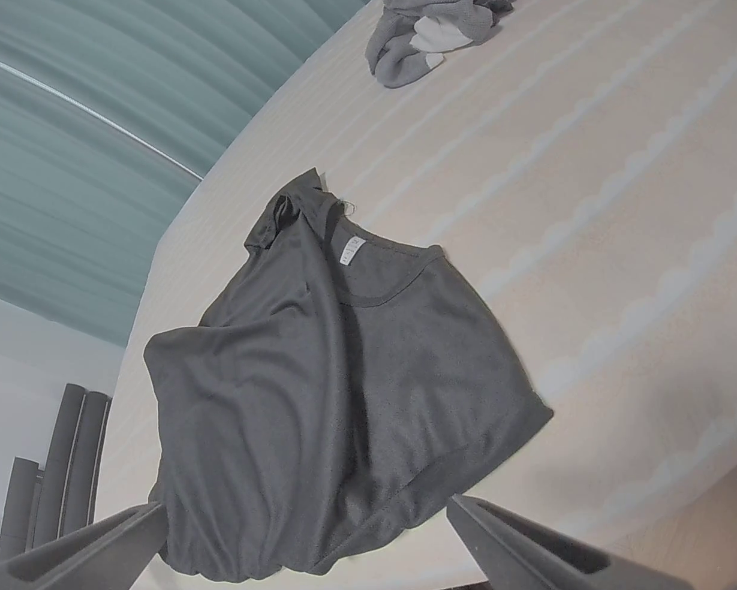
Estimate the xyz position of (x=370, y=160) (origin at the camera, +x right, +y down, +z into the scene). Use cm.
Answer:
(0.7, -16.7, 38.3)

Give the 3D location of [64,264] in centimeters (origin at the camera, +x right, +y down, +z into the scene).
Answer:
(-193.1, -29.4, 142.5)

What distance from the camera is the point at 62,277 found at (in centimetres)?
146.8

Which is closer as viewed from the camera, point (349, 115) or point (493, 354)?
point (493, 354)

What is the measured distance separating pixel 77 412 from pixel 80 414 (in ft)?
0.11

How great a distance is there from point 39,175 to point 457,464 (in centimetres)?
213.4

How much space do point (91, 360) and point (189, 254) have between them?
6.611ft

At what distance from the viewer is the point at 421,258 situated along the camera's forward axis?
25.1cm

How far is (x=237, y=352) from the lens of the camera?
0.36 meters

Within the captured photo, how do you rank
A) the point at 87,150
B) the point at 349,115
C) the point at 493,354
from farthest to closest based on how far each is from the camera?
1. the point at 87,150
2. the point at 349,115
3. the point at 493,354

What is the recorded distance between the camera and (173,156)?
1356mm

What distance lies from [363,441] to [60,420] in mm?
2407

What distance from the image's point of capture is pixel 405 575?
0.15 meters

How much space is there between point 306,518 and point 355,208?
12.12 inches

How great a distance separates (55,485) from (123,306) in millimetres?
1346

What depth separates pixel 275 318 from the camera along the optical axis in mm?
336

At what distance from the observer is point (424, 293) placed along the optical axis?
0.23 m

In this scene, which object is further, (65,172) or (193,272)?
(65,172)

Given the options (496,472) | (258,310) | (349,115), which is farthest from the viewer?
(349,115)

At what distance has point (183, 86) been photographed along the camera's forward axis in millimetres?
1170

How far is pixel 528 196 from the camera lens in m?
0.23

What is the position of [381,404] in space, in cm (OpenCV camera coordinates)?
(1.0, 7.5, 20.8)
